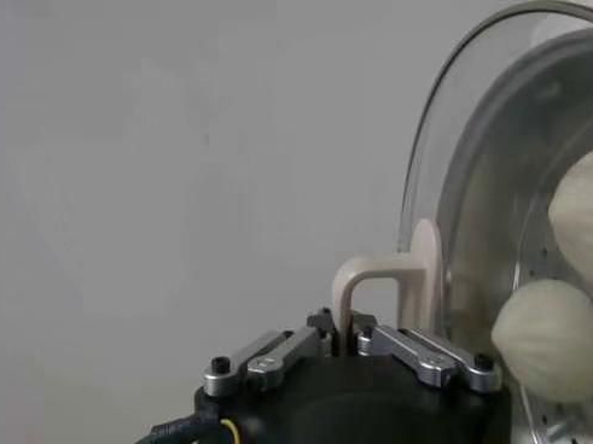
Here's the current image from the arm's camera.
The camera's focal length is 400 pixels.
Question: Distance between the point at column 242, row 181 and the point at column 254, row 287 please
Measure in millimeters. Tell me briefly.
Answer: Somewhere around 138 mm.

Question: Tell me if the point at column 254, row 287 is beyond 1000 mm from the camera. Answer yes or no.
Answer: no

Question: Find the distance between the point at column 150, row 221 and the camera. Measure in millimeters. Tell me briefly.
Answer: Maybe 522 mm.

